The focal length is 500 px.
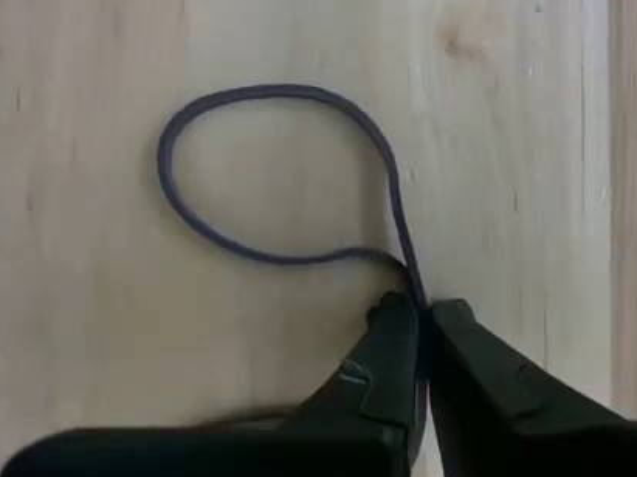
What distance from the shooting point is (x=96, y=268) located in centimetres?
9.0

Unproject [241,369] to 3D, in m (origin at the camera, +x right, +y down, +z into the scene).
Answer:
(-0.013, 0.023, 0.092)

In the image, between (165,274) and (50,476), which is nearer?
(50,476)

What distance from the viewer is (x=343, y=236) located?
88 mm

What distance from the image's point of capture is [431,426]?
0.314 ft

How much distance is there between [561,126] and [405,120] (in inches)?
1.11

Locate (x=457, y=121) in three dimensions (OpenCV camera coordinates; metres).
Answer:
(0.024, -0.020, 0.085)

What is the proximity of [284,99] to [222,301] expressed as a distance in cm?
3.6

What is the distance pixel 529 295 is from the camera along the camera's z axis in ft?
0.292

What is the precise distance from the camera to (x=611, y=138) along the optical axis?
8.5 cm

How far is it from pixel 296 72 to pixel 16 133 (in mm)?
46

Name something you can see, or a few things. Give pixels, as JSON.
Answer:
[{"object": "dark rubber band", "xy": [275, 172]}]

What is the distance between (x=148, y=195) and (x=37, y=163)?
0.71 inches

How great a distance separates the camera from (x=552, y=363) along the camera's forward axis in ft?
0.297

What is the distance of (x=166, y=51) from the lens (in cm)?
8.5

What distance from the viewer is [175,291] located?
9.0cm
